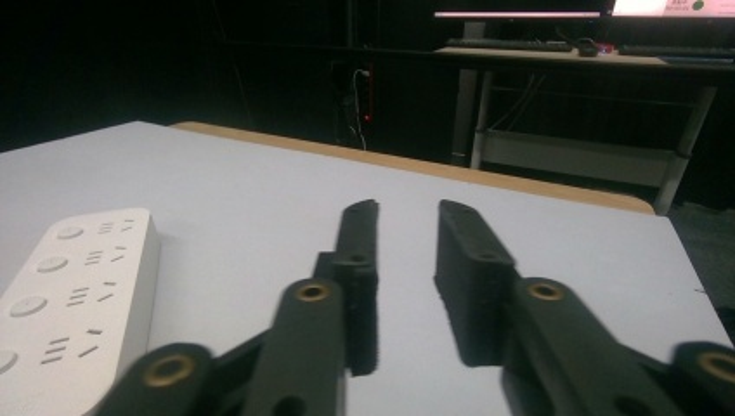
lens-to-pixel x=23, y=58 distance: 34 inches
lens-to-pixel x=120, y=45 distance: 44 inches
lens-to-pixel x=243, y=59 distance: 61 inches
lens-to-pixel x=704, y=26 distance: 56 inches
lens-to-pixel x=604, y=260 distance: 13 inches
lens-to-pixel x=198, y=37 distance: 56 inches
